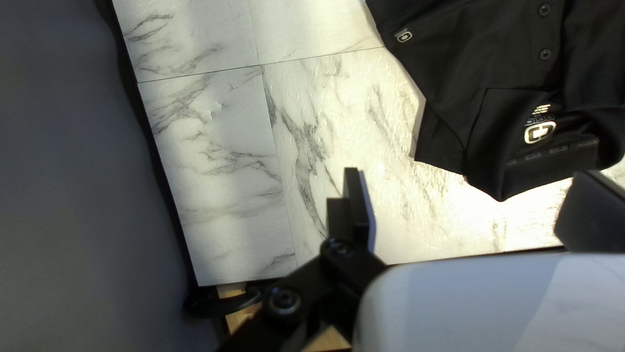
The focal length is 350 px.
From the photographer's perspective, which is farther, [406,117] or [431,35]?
[406,117]

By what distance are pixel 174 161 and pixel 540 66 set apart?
18.64 inches

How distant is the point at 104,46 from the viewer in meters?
0.408

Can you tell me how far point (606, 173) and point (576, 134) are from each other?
0.086m

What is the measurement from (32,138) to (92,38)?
14.5cm

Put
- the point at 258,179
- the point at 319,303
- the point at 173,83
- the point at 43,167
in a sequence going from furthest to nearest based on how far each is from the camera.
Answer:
the point at 258,179 → the point at 173,83 → the point at 43,167 → the point at 319,303

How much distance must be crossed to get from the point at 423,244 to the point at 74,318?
43.3cm

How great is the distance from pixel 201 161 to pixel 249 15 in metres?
0.193

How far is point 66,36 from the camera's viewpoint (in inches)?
14.06

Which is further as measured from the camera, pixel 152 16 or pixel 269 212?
pixel 269 212

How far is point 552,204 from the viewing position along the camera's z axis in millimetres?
491

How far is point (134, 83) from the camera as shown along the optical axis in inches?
17.19

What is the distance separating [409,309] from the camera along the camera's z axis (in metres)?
0.068

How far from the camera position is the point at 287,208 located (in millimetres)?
498

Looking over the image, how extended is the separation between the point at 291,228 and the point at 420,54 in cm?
28.5

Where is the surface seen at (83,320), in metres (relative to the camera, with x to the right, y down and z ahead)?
(-0.230, 0.135, 0.350)

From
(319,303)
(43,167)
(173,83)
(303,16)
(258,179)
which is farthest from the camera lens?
(258,179)

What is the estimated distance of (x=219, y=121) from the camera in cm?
45.4

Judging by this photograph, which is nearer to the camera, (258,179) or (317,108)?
(317,108)

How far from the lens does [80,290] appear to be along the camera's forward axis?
1.145ft

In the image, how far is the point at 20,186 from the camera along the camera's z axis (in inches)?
11.71

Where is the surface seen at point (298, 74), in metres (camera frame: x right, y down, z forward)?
(-0.020, -0.135, 0.432)

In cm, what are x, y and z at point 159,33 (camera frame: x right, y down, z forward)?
(-18.2, -17.9, 41.6)
